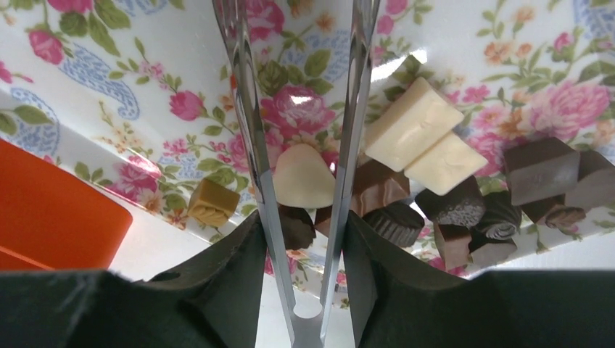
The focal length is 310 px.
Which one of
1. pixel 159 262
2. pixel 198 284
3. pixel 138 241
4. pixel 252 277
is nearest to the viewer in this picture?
pixel 198 284

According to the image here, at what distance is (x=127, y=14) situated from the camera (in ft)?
0.36

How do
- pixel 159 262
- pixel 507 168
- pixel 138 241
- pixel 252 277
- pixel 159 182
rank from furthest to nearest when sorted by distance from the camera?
pixel 159 262, pixel 138 241, pixel 159 182, pixel 507 168, pixel 252 277

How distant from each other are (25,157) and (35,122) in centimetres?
3.0

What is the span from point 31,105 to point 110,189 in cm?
4.9

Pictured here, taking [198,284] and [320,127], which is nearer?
[198,284]

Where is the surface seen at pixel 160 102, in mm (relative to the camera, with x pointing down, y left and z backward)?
(-33, 65, -137)

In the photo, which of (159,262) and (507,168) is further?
(159,262)

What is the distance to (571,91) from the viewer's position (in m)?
0.13

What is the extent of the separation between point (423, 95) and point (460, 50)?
24mm

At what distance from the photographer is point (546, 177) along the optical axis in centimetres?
14.2

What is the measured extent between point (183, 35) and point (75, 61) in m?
0.05

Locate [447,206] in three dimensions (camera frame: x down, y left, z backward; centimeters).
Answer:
(1.6, -7.2, -16.2)

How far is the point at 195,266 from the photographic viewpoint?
3.17 inches

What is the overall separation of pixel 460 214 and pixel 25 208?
0.711 feet

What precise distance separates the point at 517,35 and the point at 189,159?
0.15m

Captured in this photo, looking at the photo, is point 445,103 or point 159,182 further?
point 159,182

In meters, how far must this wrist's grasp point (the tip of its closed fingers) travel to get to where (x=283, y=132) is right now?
0.04

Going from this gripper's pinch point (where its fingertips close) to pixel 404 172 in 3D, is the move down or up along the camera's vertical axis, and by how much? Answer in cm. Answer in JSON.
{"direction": "up", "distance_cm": 2.0}

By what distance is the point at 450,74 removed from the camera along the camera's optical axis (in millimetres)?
125

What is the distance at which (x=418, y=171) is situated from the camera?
0.459 ft

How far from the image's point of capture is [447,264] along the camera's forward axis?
0.19 meters

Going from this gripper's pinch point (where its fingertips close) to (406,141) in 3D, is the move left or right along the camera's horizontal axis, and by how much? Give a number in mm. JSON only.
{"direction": "right", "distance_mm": 42}

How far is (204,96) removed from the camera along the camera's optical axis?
13.4cm

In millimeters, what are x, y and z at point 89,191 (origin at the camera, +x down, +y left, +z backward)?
(9, 127, -180)

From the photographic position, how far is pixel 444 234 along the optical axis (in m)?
0.17

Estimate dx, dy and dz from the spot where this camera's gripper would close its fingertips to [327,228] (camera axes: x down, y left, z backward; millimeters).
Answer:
(10, -12, -23)
